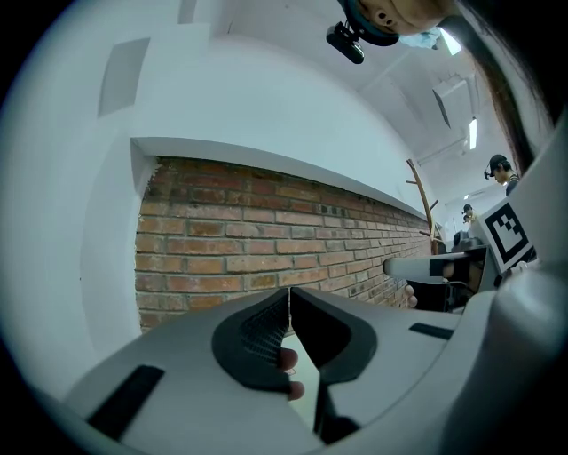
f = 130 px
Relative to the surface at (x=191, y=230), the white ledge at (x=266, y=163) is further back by 6.9 cm.
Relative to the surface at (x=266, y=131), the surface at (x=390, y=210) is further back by 59.1 cm.
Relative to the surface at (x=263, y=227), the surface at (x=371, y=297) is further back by 15.5 cm.
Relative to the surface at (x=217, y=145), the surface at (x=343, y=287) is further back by 23.3 cm.
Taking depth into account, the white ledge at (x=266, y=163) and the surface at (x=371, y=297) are 85.9 cm apart.
